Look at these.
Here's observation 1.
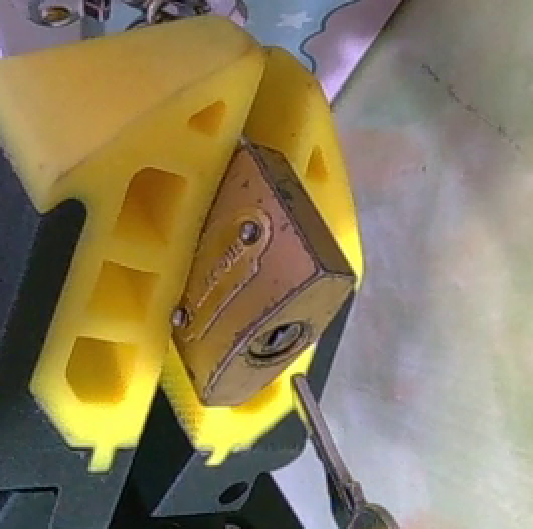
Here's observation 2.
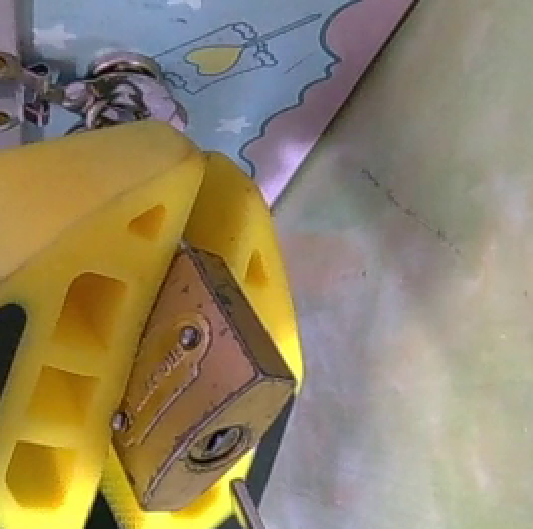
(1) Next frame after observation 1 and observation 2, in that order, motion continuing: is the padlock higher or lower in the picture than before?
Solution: Lower
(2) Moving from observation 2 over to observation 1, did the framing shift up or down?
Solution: Down
